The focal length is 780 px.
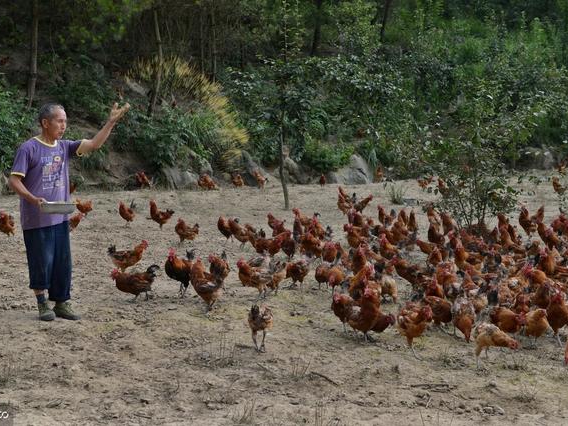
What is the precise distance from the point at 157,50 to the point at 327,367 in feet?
49.5

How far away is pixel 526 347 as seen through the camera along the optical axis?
7302mm

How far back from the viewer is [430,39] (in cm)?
2737

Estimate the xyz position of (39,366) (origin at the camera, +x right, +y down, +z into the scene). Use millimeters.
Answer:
(-1858, 1167, 5916)

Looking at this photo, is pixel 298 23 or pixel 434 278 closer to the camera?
pixel 434 278

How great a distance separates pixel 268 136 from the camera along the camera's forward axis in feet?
57.0

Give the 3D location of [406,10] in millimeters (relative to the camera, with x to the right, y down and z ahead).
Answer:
(4795, -7928, 30680)

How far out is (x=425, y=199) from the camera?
16.4 m

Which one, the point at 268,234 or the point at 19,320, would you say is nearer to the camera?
the point at 19,320

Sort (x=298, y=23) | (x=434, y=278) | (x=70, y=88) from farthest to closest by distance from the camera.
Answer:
(x=70, y=88), (x=298, y=23), (x=434, y=278)

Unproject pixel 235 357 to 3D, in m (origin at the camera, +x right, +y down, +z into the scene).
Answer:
(-0.40, 1.19, 6.42)

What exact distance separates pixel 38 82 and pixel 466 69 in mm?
14263

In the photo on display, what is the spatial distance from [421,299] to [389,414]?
7.55ft

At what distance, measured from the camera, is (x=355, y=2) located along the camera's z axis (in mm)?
23783

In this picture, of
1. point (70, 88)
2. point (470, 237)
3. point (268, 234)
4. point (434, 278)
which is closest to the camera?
point (434, 278)

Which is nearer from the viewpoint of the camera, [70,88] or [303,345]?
[303,345]

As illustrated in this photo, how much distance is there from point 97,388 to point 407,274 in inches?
163

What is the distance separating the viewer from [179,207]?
14763mm

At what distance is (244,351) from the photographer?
6.59m

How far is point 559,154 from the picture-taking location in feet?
77.7

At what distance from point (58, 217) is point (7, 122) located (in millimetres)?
10094

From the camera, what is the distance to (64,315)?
7.08 meters

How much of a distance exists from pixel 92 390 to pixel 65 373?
1.19 feet
